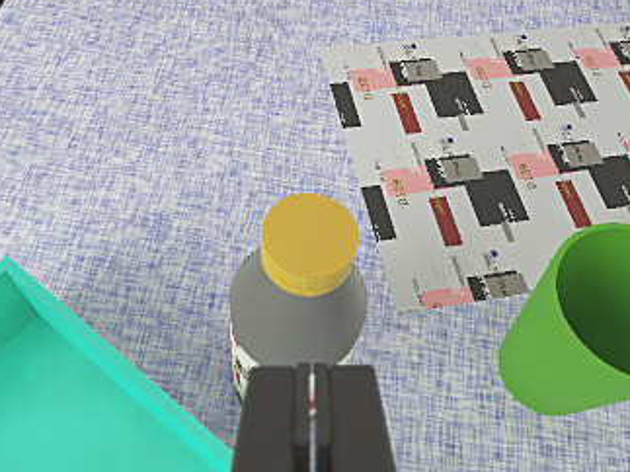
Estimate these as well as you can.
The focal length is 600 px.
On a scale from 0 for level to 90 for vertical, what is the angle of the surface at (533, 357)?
Approximately 82 degrees
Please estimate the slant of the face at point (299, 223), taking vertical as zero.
Approximately 90 degrees
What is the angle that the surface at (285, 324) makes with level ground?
Approximately 66 degrees
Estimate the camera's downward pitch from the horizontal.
Approximately 58 degrees
